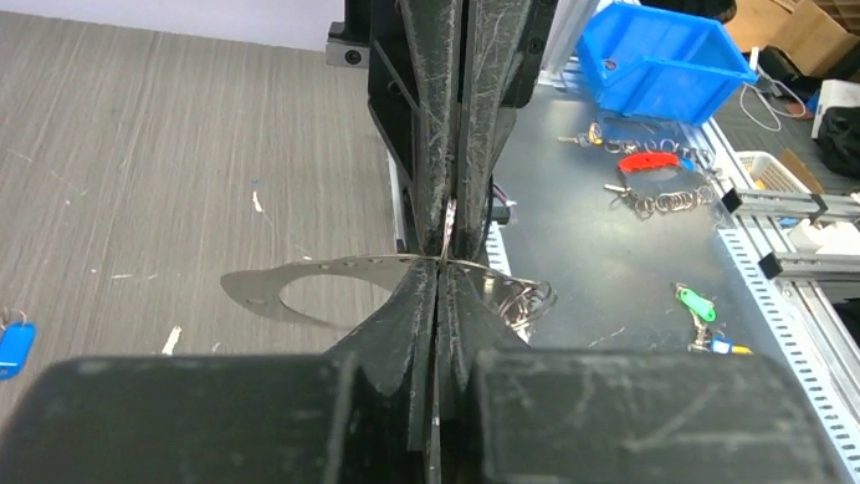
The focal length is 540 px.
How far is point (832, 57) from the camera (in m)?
2.805
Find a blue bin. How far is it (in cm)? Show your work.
Pixel: (664, 64)
Endpoints: (577, 50), (751, 81)
Size in the image = sqrt((751 - 577)^2 + (81 - 50)^2) = 177 px
Physical size: about 27.0 cm
Distance = focal length * physical size / size in the image = 540 * 27.0 / 177 = 82.4 cm
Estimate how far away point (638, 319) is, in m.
0.620
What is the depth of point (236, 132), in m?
0.643
